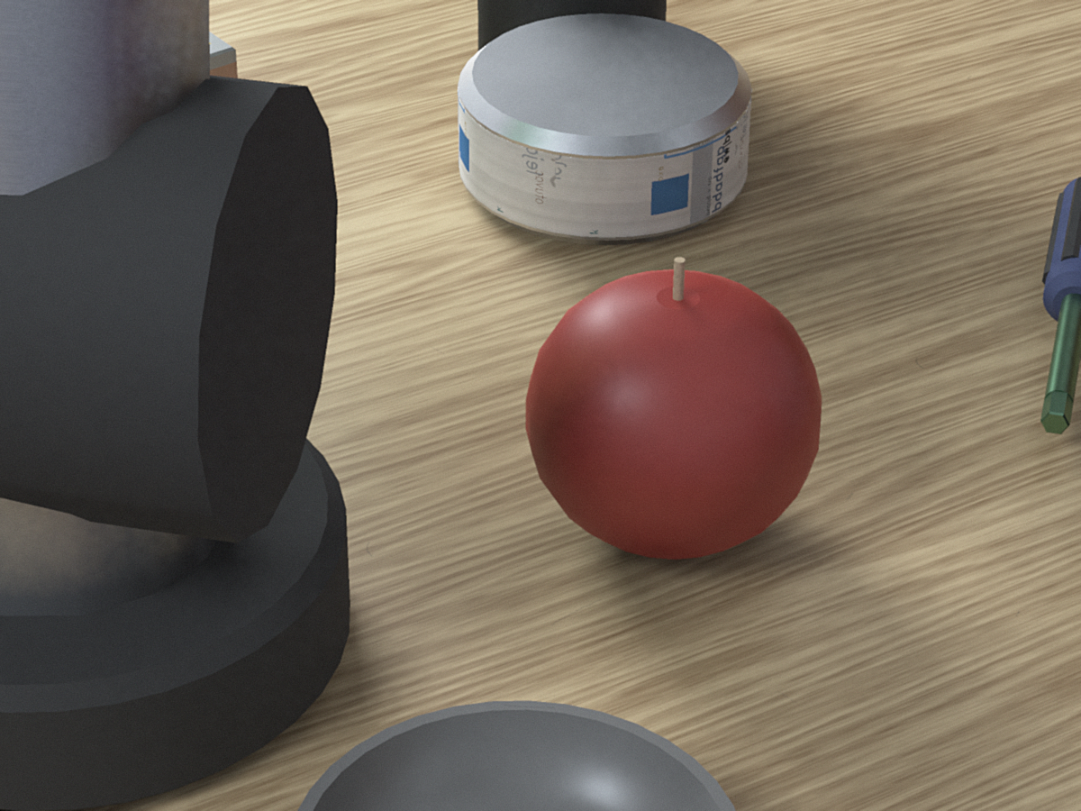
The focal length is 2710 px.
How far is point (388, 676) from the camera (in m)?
0.61
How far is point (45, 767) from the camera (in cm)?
56.4
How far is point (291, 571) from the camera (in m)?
0.59
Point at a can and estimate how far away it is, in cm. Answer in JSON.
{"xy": [604, 128], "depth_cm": 75.5}
